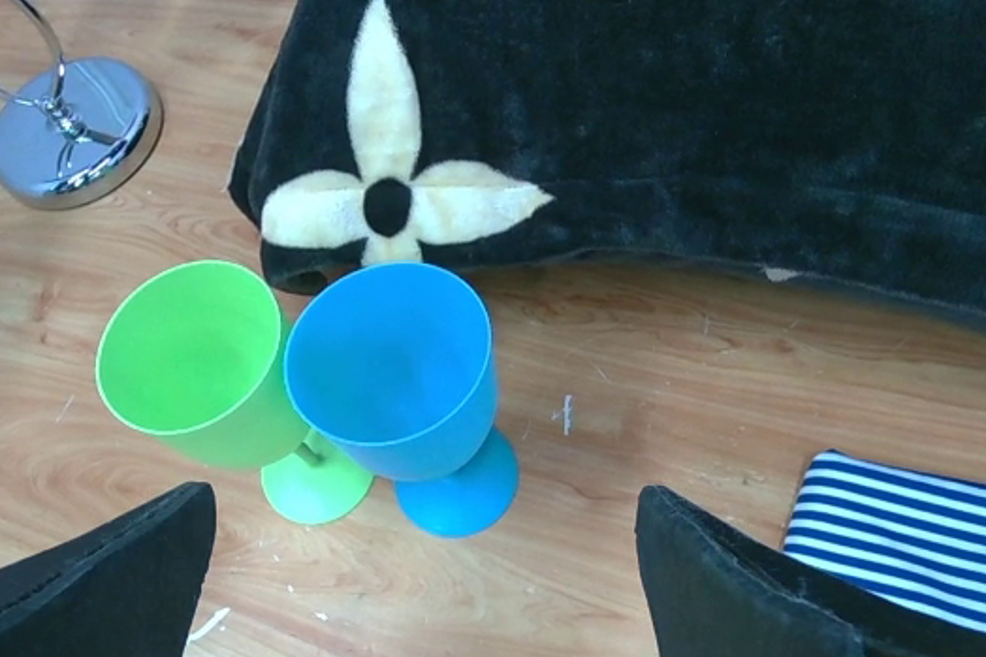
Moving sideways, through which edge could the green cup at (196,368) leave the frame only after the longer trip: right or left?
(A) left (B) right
(B) right
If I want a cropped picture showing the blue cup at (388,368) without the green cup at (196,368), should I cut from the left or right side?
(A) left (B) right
(A) left
